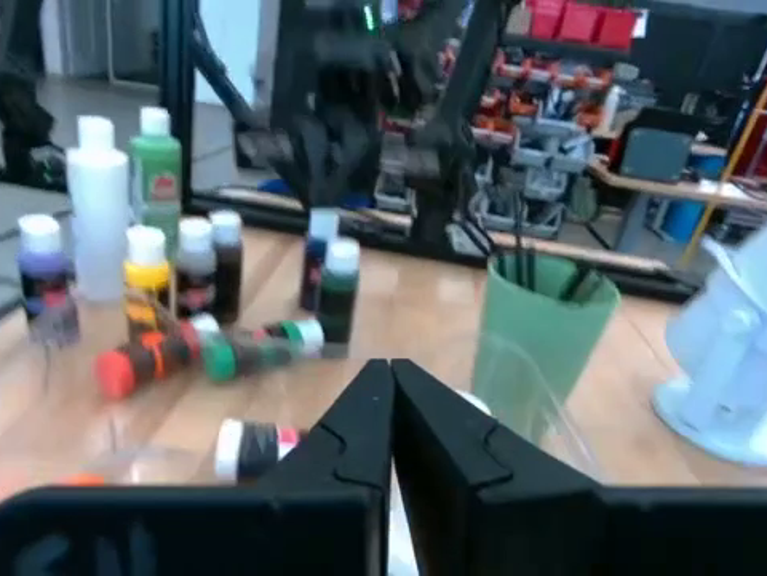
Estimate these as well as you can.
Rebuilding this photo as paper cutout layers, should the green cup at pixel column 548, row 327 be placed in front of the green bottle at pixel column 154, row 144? yes
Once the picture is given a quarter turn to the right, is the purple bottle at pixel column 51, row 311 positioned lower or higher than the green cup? higher
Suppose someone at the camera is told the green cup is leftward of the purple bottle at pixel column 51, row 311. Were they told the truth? no
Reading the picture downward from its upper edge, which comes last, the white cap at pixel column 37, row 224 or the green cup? the green cup
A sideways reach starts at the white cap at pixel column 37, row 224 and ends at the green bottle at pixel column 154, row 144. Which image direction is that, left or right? right
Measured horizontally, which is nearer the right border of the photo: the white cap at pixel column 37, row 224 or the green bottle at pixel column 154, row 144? the green bottle
